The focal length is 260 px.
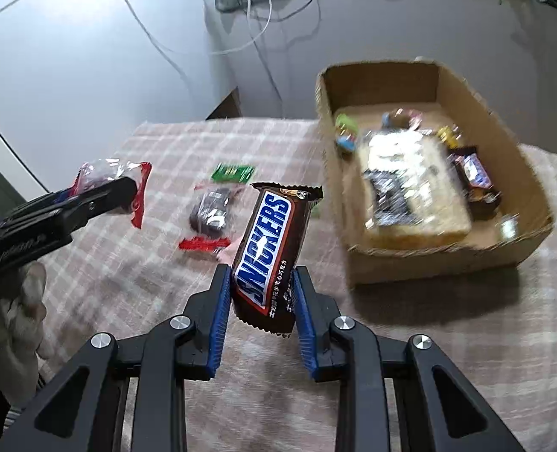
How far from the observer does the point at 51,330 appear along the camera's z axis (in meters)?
0.209

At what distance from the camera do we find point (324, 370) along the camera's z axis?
68mm

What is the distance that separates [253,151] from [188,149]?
0.105 meters

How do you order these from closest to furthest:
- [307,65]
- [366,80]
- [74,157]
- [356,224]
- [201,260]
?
[356,224] → [201,260] → [366,80] → [74,157] → [307,65]

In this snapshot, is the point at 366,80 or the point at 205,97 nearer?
the point at 366,80

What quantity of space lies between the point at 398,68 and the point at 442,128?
0.099 meters

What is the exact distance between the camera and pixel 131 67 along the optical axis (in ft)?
1.326

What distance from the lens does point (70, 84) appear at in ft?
0.987

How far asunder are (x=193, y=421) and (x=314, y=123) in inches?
13.24

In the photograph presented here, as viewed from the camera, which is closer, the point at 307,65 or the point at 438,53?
the point at 438,53

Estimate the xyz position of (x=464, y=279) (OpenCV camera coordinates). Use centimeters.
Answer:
(14.3, 4.4, 16.2)

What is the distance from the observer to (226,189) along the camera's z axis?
252 millimetres

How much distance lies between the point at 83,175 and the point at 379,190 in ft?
0.707

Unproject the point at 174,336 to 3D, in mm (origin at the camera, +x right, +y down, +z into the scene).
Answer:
(-31, 34, 71)

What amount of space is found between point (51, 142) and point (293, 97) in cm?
64.3

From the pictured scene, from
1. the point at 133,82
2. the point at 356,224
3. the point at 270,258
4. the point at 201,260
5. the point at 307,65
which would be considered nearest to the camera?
the point at 270,258

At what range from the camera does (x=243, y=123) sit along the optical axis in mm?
350

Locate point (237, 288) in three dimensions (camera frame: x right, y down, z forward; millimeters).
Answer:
(-18, 28, 116)

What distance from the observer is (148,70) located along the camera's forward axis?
446mm

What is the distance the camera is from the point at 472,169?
0.183m

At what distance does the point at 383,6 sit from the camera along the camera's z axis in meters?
0.397

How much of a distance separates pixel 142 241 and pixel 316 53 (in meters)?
0.608
